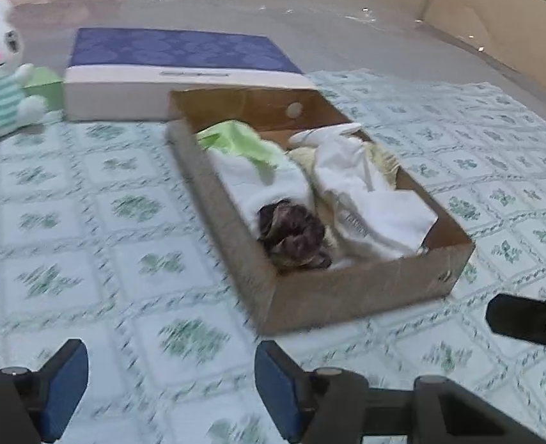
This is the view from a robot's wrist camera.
> the camera and the flat blue-topped box at (x=179, y=59) more than 200 centimetres apart? True or false?
false
> How far does the camera sit from the surface at (x=340, y=273)? Report lengths in centimetres. A rough figure will do. Say it as you would aloud.
thirty-six centimetres
> How far off is the green cloth at (x=240, y=142) from whoever took this picture? Report lengths in centimetres. A rough figure will do. Say it as you would aloud.
fifty-six centimetres
> Determine whether the surface at (x=187, y=146) is positioned farther from the camera than the brown cardboard box at (x=364, y=295). True or false?
true
> Give the depth of the small green box at (x=48, y=87) relative to the camera. Report lengths in centimetres. A rough figure will do. Say it as you would aloud.
fifty-eight centimetres
> Depth to the surface at (x=320, y=382), please. Report lengths in centimetres. A rough figure will do. Say it as you would aloud.
ten centimetres
> The surface at (x=334, y=57) further away than the surface at (x=479, y=327)? True or false?
true
